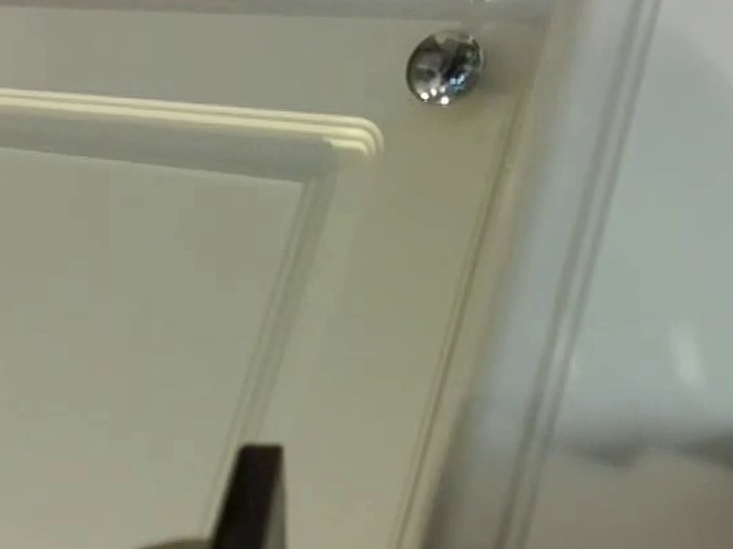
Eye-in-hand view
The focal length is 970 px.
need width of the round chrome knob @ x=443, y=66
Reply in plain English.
Side to side, the width of the round chrome knob @ x=443, y=66 is about 3.1 cm.
